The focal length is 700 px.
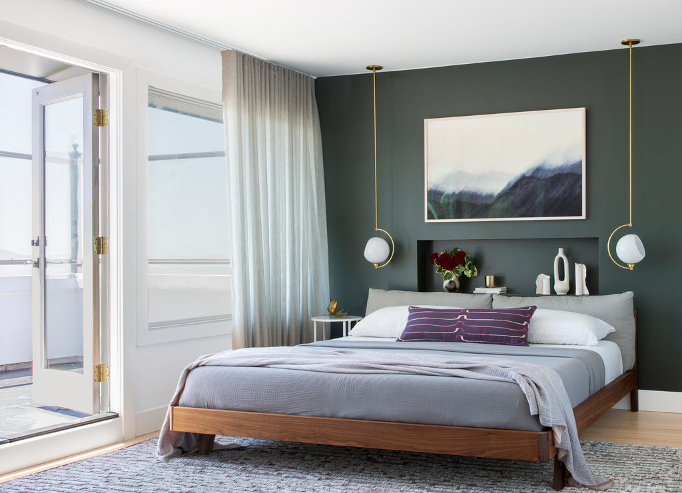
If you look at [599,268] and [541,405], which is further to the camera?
[599,268]

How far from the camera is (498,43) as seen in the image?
485cm

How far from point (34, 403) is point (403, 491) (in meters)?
3.03

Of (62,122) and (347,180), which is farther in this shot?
(347,180)

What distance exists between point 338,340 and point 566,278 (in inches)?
68.8

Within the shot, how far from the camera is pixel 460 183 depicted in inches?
213

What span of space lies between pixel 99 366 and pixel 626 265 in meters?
3.59

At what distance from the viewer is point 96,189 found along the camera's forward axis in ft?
13.7

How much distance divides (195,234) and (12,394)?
6.55 feet

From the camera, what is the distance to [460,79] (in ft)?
17.9

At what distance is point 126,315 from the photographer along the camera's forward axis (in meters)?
4.19

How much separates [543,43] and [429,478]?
3.10m

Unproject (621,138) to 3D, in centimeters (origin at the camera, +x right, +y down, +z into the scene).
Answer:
(200, -77, 500)

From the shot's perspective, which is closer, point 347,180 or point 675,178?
point 675,178

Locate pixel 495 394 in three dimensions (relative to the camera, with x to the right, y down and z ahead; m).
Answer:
(0.66, 0.63, 2.99)

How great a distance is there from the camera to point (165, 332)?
446cm

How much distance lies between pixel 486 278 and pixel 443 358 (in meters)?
1.99

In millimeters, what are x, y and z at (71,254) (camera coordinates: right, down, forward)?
(-1700, 53, 4430)

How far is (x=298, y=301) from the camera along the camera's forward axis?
5477mm

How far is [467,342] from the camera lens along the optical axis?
14.6ft

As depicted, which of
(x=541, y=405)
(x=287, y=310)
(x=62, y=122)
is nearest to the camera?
(x=541, y=405)

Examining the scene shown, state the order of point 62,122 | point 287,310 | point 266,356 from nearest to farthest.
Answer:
point 266,356 < point 62,122 < point 287,310

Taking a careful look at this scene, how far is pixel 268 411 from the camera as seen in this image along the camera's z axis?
11.1 ft
